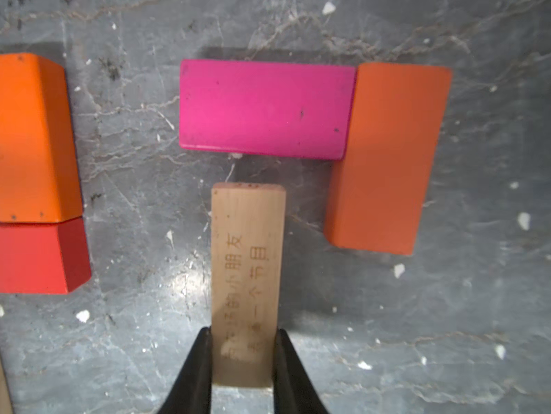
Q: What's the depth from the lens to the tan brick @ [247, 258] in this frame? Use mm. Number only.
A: 82
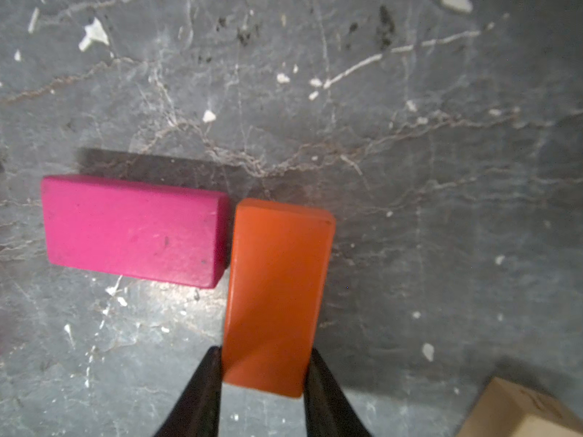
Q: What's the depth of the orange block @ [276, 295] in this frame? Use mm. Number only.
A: 76
